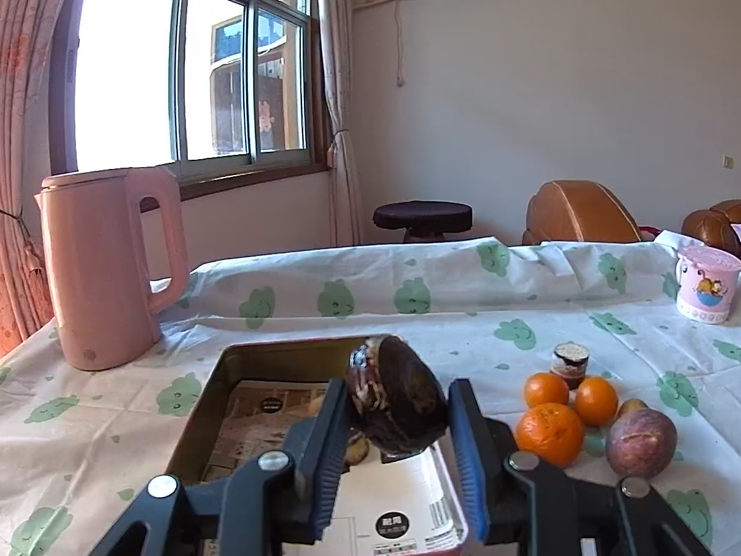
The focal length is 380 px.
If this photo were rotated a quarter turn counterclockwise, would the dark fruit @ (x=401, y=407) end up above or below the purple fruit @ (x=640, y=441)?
Below.

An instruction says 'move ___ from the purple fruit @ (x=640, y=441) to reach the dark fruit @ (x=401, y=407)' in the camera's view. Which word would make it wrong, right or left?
Right.

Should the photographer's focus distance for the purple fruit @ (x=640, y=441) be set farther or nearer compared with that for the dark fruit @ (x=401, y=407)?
Farther.

